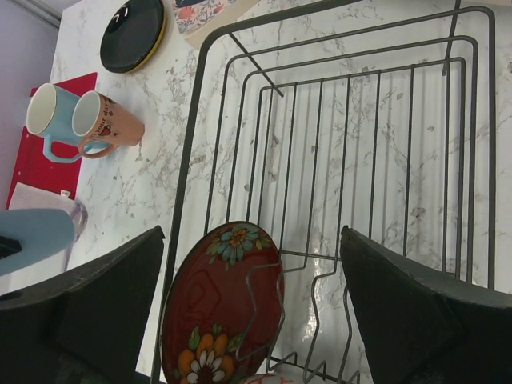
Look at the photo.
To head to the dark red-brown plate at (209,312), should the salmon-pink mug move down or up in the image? down
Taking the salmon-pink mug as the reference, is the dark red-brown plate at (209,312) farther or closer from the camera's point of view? closer
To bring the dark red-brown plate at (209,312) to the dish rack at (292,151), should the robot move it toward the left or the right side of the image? right
